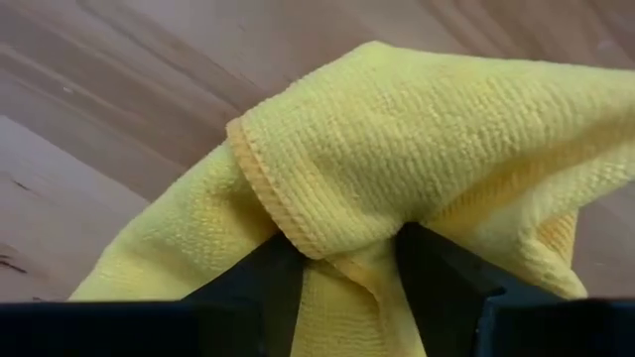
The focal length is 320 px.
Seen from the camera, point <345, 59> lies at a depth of 8.3 cm.
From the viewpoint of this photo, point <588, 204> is 10.3 cm away.
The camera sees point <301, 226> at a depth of 8.1 cm.
